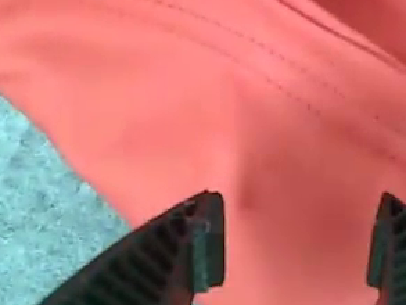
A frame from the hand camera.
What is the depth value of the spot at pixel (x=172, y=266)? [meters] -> About 0.109 m.
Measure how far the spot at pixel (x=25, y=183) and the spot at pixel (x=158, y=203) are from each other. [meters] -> About 0.037 m.
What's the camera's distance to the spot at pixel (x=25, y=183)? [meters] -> About 0.172 m.
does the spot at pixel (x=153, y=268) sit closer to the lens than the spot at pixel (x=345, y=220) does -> Yes.
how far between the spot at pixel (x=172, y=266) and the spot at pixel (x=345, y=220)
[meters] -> About 0.066 m.
